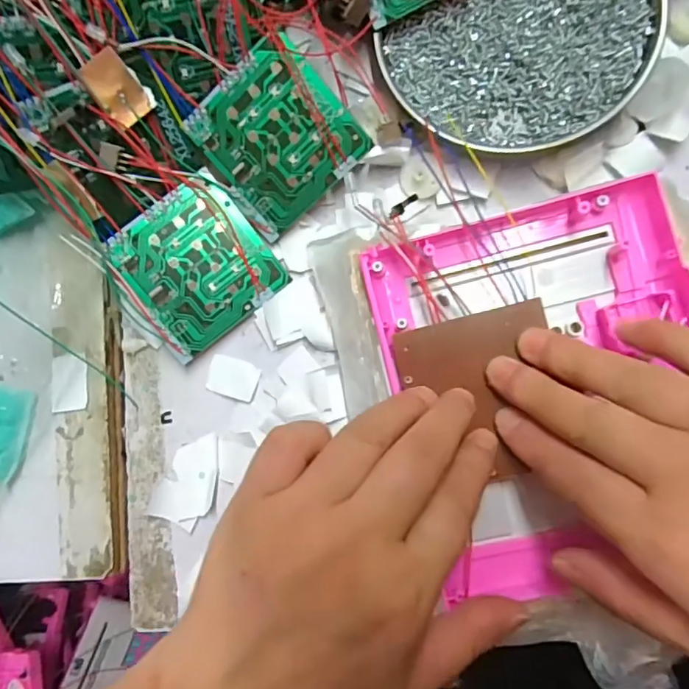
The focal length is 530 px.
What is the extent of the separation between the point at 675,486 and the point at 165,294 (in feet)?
0.78

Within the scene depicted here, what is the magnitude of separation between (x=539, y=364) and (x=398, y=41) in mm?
184

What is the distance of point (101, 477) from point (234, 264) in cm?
13.2

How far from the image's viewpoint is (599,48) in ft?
0.87

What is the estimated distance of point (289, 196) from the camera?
0.908 ft

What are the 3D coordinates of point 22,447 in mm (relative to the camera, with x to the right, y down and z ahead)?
(-173, 55, 285)

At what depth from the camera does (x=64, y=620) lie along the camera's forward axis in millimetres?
570

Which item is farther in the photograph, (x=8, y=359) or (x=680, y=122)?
(x=8, y=359)

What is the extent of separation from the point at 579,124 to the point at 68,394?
30.0 cm

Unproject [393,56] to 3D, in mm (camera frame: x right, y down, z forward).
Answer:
(26, -151, 277)

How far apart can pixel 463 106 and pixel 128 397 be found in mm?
239

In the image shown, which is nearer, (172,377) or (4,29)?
(4,29)

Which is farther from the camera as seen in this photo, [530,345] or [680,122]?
[680,122]

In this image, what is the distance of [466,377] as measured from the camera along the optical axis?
23.6 cm

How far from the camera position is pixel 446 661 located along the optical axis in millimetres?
192

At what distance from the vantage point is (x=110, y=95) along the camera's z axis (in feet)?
0.82

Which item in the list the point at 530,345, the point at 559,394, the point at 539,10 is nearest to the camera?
the point at 559,394

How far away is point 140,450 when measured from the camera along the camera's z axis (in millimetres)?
294

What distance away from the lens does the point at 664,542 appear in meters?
0.16

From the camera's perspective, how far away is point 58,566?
277 mm

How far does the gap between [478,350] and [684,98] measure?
0.542 ft

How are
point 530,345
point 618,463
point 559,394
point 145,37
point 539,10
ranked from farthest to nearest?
point 539,10, point 145,37, point 530,345, point 559,394, point 618,463

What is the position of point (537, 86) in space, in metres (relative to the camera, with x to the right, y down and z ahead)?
(0.099, -0.133, 0.273)
